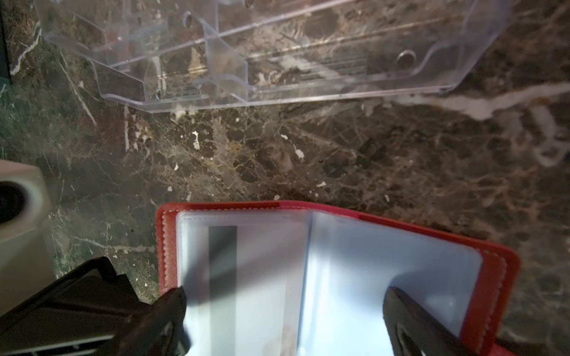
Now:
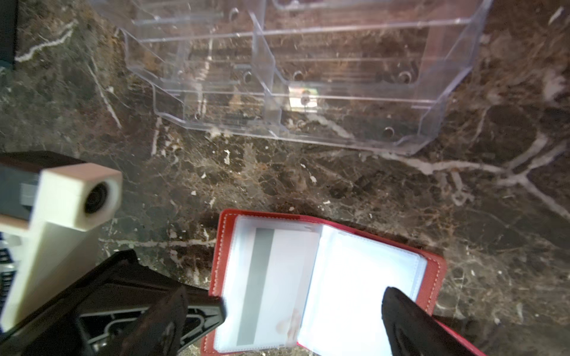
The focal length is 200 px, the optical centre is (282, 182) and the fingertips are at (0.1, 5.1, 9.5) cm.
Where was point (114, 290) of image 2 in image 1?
[45, 317]
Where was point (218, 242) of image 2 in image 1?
[162, 250]
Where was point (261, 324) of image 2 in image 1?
[241, 348]
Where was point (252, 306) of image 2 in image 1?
[224, 327]
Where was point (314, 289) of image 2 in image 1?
[311, 300]
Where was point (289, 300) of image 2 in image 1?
[275, 316]
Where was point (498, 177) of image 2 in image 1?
out of view
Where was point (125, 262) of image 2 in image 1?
[92, 273]
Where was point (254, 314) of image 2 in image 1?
[229, 337]
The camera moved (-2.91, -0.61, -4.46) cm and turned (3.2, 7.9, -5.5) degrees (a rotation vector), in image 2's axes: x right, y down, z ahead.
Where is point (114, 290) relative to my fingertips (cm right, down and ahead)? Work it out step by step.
In image 1: (45, 317)
Lens distortion: small
Corrected for the turn = (45, 317) rotated by (-3.2, -7.9, 5.5) degrees = (-66, 335)
Shift in x = -66 − 114 = -180 px
Pixels from centre = -66 − 282 = -348 px
Depth = (focal length × move right − pixels from centre × move ahead) / shift = (200 × (-2.91) − (-348) × (-4.46)) / (-180) = (-582 − 1552.08) / (-180) = -2134.08 / (-180) = 11.9 cm
Right of the camera ≈ -10.0 cm
Down from the camera ≈ 6.0 cm
Offset = (right, down, depth) − fingertips = (-10.0, 6.0, 11.9) − (0.1, 5.1, 9.5) = (-10.1, 0.9, 2.4) cm
Between the fingers? no
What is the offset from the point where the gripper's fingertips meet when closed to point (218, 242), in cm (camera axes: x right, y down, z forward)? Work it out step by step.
In image 1: (162, 250)
Lens distortion: small
Corrected for the turn = (162, 250) rotated by (-3.2, -7.9, 5.5) degrees = (110, 256)
Shift in x = 110 − 218 = -108 px
Pixels from centre = 110 − 282 = -172 px
Depth = (focal length × move right − pixels from centre × move ahead) / shift = (200 × (-2.91) − (-172) × (-4.46)) / (-108) = (-582 − 767.12) / (-108) = -1349.12 / (-108) = 12.5 cm
Right of the camera ≈ -4.0 cm
Down from the camera ≈ 3.5 cm
Offset = (right, down, depth) − fingertips = (-4.0, 3.5, 12.5) − (0.1, 5.1, 9.5) = (-4.1, -1.6, 3.0) cm
Between the fingers? no
